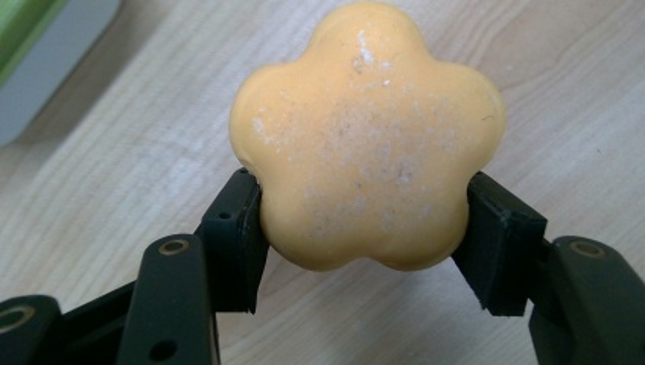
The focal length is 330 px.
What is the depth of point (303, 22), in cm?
12.2
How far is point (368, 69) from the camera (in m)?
0.073
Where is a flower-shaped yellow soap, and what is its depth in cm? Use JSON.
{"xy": [368, 123], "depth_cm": 7.4}
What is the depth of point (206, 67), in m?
0.125
